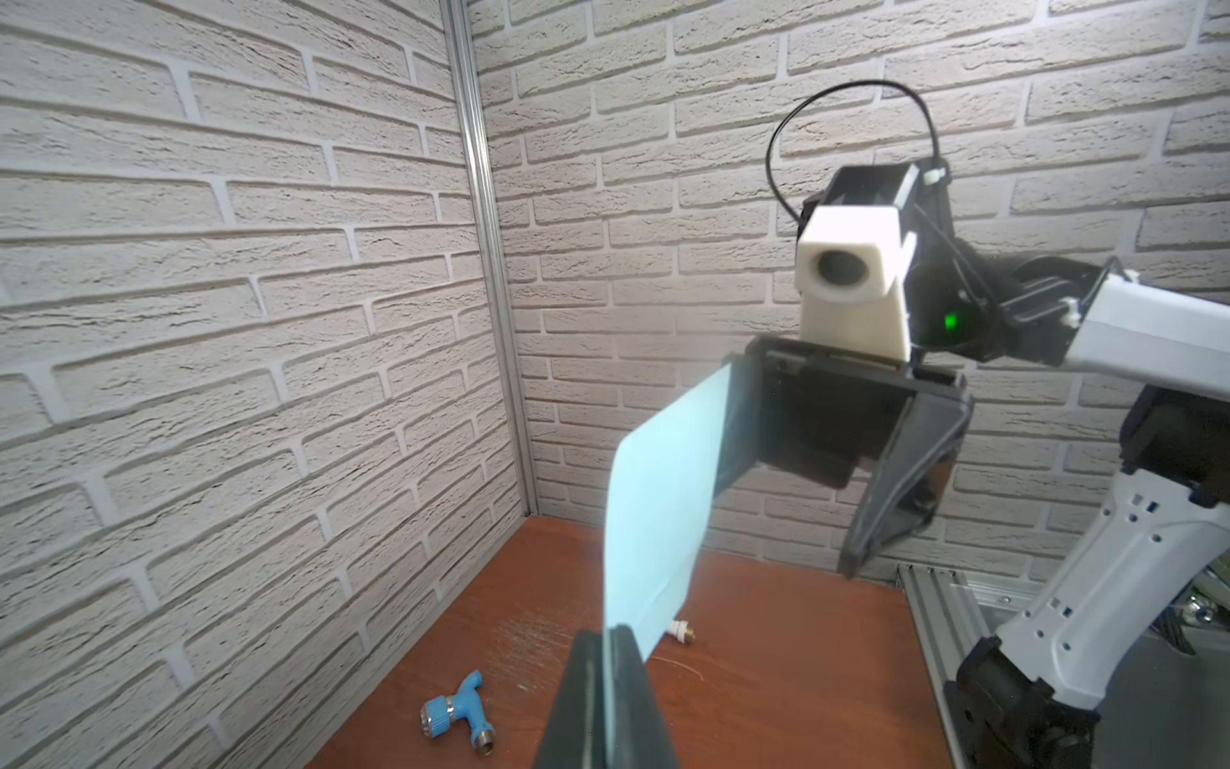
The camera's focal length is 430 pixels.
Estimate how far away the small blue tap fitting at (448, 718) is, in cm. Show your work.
Actual span ≈ 7.3 cm
Opposite edges: (422, 725), (483, 711)
Apparent span = √((483 - 422)² + (725 - 711)²) = 63 px
Distance from the camera = focal length · actual span / apparent span = 430 · 7.3 / 63 = 49.8 cm
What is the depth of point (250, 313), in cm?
47.8
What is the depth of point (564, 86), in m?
0.683
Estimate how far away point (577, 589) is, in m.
0.734
